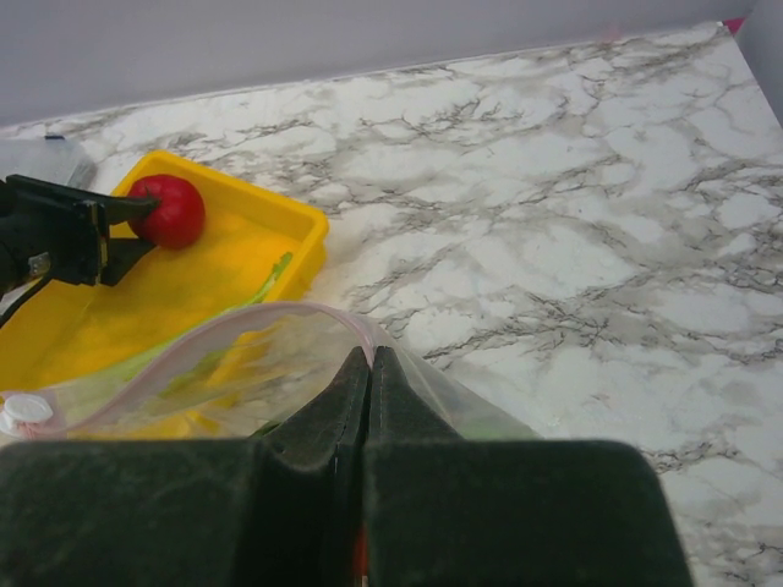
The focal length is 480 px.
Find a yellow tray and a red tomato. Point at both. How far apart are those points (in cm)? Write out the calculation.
Yellow tray: at (259, 251), depth: about 52.8 cm
Red tomato: at (175, 223), depth: about 49.6 cm
Gap in the image plane: about 8.4 cm
Depth gap = 52.8 - 49.6 = 3.2 cm
Total distance = sqrt(gap in the image plane^2 + depth gap^2) = sqrt(8.4^2 + 3.2^2) = 9.0 cm
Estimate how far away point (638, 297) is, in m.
0.449
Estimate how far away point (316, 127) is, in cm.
60.5
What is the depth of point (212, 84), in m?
0.659
